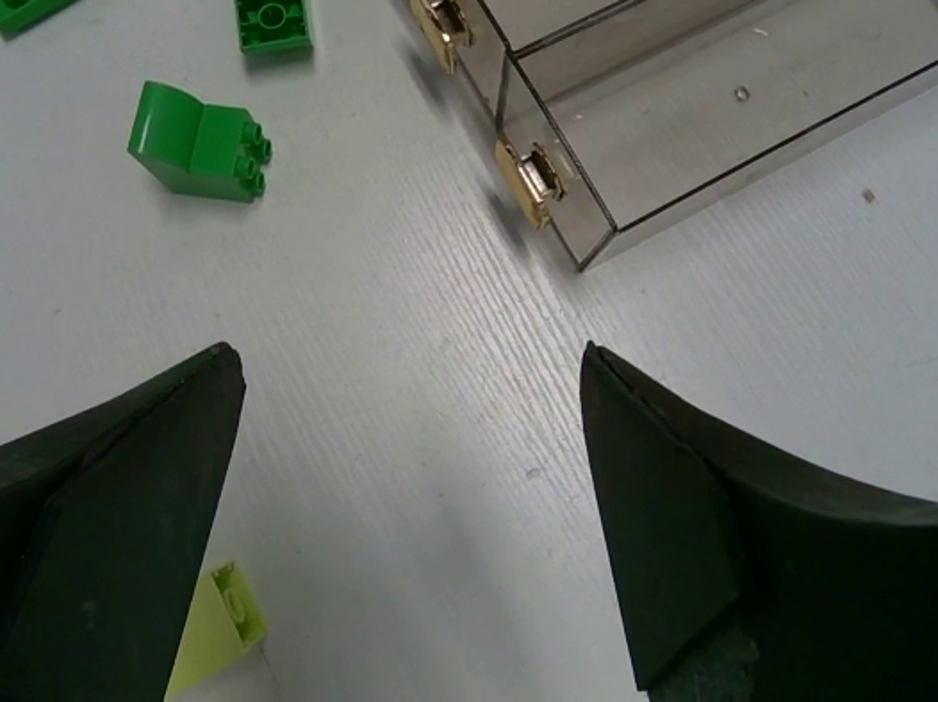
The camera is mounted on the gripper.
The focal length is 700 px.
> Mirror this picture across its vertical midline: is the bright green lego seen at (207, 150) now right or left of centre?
Right
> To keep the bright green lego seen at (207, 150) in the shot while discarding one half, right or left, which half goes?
Right
